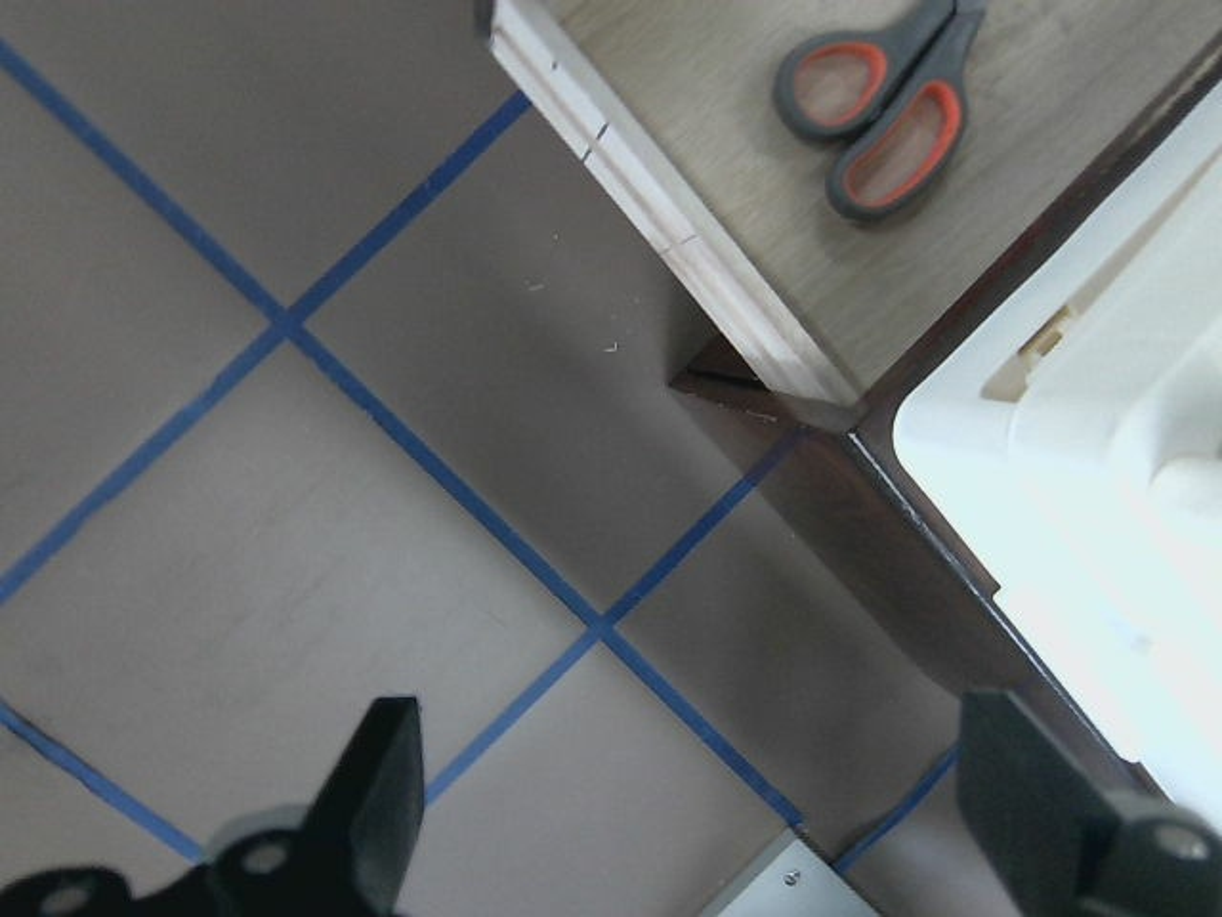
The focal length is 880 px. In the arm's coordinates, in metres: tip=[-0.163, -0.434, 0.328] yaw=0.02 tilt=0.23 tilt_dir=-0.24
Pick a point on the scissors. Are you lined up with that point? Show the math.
Scissors: pixel (881, 90)
Going straight down, the gripper lands at: (505, 470)
Offset right in the image ≈ 0.137 m
Offset up in the image ≈ 0.169 m
Image right, in the arm's axes = (cos(yaw), sin(yaw)) = (cos(0.02), sin(0.02)) = (1.000, 0.020)
Image up, in the arm's axes = (-sin(yaw), cos(yaw)) = (-0.020, 1.000)
Move = offset right × image right + offset up × image up = 0.137 × (1.000, 0.020) + 0.169 × (-0.020, 1.000) = (0.134, 0.172) m
Goal = tip + move = (-0.163, -0.434) + (0.134, 0.172) = (-0.029, -0.262) m
Distance to move = √(0.134² + 0.172²) = 0.218 m
Lined up (within 0.02 m)? 0.218 ≥ 0.02, so no
